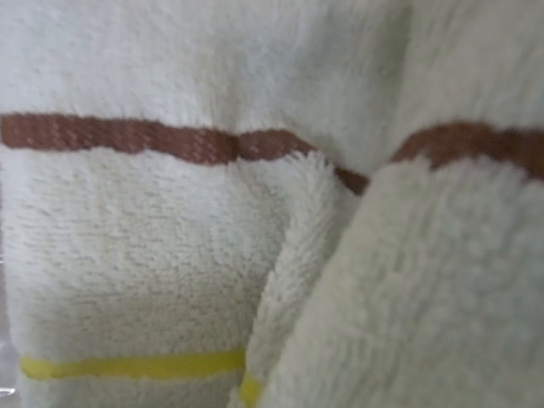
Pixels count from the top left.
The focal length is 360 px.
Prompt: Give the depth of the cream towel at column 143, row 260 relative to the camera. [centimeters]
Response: 7.5

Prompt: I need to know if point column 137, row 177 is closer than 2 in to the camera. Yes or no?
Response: No

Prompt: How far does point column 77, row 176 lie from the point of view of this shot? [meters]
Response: 0.072

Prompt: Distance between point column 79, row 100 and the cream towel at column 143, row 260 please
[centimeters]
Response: 3.4

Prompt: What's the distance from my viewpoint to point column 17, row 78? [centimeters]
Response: 6.9

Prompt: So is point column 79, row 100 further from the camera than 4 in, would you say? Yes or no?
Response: No

